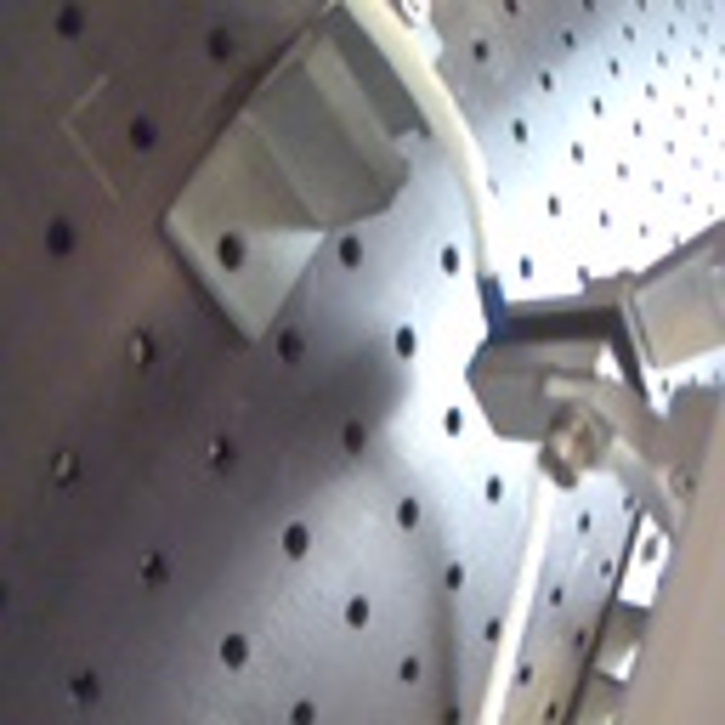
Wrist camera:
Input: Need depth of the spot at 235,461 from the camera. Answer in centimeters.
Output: 12.8 cm
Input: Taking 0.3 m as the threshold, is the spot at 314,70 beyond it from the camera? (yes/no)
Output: no
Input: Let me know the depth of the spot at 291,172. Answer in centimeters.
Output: 12.9 cm
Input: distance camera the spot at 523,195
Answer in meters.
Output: 0.188 m
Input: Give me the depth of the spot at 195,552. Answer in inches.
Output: 4.8 in
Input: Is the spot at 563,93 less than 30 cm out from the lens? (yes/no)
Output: yes
